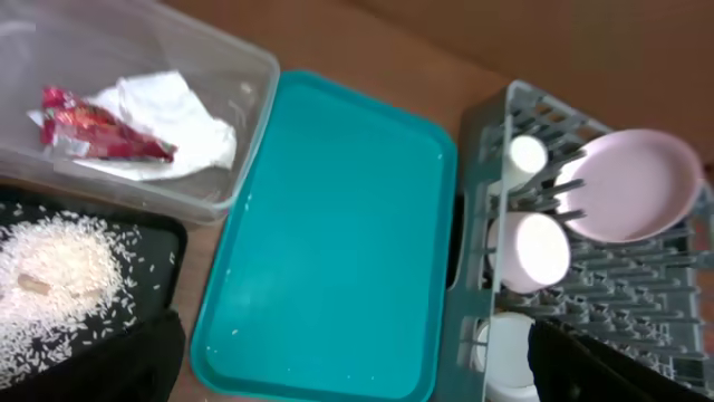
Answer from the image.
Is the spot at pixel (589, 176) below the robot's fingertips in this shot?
No.
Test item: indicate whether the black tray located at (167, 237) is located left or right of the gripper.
Left.
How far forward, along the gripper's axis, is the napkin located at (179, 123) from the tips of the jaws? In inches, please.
13.3 in.
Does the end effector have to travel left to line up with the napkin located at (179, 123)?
Yes.
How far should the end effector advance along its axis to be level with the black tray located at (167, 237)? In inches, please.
10.8 in.
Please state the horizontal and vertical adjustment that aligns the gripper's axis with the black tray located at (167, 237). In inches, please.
Left by 8.4 in, down by 5.5 in.
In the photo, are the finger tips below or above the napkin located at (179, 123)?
Below.
